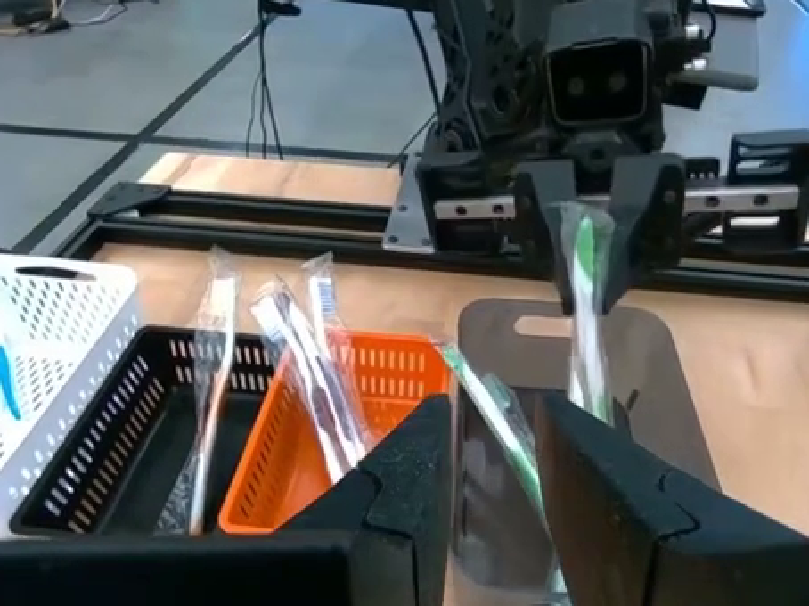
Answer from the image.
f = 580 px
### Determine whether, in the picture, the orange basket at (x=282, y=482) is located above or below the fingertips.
below

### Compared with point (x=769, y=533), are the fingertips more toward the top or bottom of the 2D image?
top

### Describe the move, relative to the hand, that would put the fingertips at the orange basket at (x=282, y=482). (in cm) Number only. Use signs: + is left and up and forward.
10.8, -16.9, 20.8

